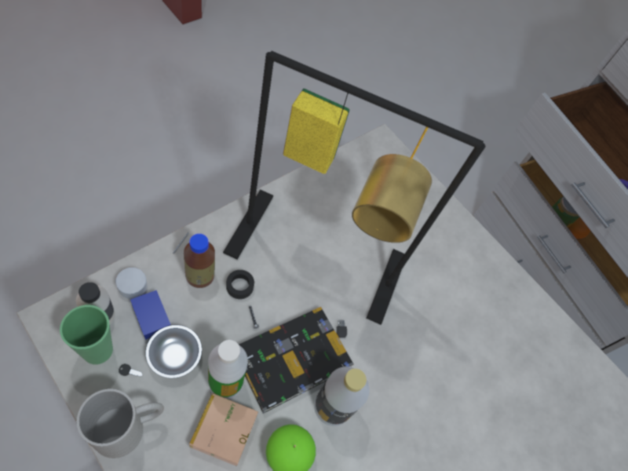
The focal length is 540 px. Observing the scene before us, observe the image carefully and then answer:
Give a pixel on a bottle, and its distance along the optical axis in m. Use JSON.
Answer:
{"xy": [341, 396], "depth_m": 0.784}

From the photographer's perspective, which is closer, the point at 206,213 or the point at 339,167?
the point at 339,167

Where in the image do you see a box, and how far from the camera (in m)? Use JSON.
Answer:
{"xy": [224, 429], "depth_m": 0.834}

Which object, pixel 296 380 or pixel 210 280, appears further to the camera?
pixel 210 280

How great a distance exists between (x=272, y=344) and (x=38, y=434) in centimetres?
86.3

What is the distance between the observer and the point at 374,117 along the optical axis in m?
2.163

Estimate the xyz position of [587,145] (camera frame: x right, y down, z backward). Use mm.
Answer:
(659, -217, -1311)

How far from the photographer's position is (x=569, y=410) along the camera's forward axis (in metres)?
0.974

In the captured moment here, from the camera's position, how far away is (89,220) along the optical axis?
5.675ft

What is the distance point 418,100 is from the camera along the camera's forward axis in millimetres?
2254

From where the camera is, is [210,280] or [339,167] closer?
[210,280]

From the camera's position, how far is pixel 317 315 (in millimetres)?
964

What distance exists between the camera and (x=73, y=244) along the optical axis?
168.0cm

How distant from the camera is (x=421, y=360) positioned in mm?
975

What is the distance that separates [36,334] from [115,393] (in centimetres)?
21.7

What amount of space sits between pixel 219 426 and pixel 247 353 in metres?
0.126

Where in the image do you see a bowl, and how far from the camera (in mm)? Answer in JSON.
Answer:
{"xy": [173, 351], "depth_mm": 905}

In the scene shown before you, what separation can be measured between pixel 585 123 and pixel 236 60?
4.324ft

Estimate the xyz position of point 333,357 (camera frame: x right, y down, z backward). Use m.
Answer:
(0.033, 0.209, -0.930)

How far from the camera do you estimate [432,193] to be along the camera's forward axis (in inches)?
46.09
